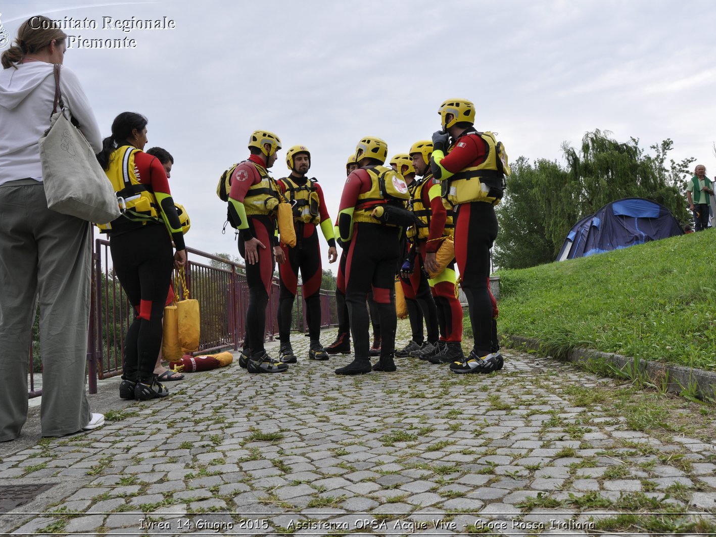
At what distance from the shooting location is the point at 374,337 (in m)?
8.43

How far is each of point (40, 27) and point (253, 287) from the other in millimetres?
3243

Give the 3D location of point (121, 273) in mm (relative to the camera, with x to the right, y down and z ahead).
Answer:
(-1883, 36, 4538)

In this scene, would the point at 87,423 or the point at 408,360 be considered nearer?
the point at 87,423

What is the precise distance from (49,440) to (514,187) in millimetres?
53593

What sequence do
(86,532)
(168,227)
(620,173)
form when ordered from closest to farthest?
1. (86,532)
2. (168,227)
3. (620,173)

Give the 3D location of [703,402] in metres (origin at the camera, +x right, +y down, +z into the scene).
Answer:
(2.05, 0.80, 3.33)

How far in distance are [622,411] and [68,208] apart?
341cm

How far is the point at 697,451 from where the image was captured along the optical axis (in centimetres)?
246

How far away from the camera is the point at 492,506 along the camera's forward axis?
2015 millimetres

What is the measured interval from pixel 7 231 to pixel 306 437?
7.02ft

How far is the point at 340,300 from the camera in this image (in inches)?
335

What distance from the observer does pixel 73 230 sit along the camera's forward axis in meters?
3.48

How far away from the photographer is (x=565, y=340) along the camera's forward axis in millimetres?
5939

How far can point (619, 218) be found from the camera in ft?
76.0

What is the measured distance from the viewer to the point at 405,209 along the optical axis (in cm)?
583

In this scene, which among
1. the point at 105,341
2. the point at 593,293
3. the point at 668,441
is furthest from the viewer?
the point at 593,293

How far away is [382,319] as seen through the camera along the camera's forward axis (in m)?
5.84

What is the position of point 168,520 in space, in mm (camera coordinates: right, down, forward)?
(-676, 895, 2028)

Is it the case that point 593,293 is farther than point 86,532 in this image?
Yes

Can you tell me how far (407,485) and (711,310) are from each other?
4016 mm

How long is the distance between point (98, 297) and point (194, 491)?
3830mm

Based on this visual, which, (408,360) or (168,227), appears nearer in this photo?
(168,227)
